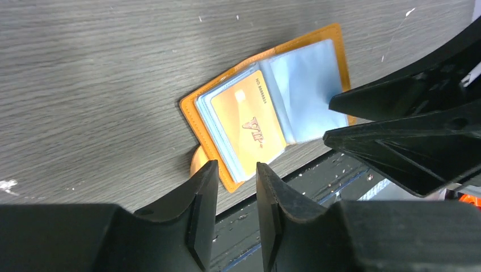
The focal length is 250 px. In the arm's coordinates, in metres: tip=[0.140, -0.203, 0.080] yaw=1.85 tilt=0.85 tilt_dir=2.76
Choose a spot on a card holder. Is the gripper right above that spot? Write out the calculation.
Card holder: at (294, 134)
Going straight down, the gripper lands at: (187, 142)
Gap right in the image ≈ 0.105 m
Gap up in the image ≈ -0.003 m
Image right, in the arm's axes = (cos(yaw), sin(yaw)) = (cos(1.85), sin(1.85)) = (-0.276, 0.961)
Image up, in the arm's axes = (-sin(yaw), cos(yaw)) = (-0.961, -0.276)
Move = gap right * image right + gap up * image up = 0.105 * (-0.276, 0.961) + (-0.003) * (-0.961, -0.276) = (-0.026, 0.102) m
Target = tip + move = (0.140, -0.203) + (-0.026, 0.102) = (0.114, -0.101) m
Length of the move = sqrt((-0.026)^2 + 0.102^2) = 0.105 m
Lined up (within 0.02 m)? 0.105 >= 0.02, so no
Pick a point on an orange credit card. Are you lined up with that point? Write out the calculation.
Orange credit card: at (243, 106)
Going straight down, the gripper lands at: (187, 142)
Gap right in the image ≈ 0.047 m
Gap up in the image ≈ 0.028 m
Image right, in the arm's axes = (cos(yaw), sin(yaw)) = (cos(1.85), sin(1.85)) = (-0.276, 0.961)
Image up, in the arm's axes = (-sin(yaw), cos(yaw)) = (-0.961, -0.276)
Move = gap right * image right + gap up * image up = 0.047 * (-0.276, 0.961) + 0.028 * (-0.961, -0.276) = (-0.040, 0.037) m
Target = tip + move = (0.140, -0.203) + (-0.040, 0.037) = (0.100, -0.166) m
Length of the move = sqrt((-0.040)^2 + 0.037^2) = 0.054 m
Lined up (within 0.02 m)? 0.054 >= 0.02, so no
